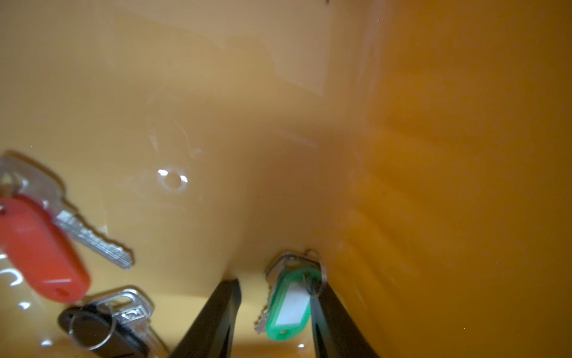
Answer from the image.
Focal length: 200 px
1. So how far is pixel <254, 224> from pixel <107, 325>, in centimetres?
approx. 8.3 cm
2. So is pixel <105, 236> further from the camera than 4 cm, would you say?
yep
3. What's the z-distance of pixel <204, 149> from the camera, in centimetres?
approx. 7.1 cm
4. Looking at this photo, what's the depth of pixel <228, 150>, in centimetres?
approx. 7.3 cm
5. Please tell me the depth of pixel <254, 224> as seen from the camera. (in centimetres)
approx. 8.6 cm
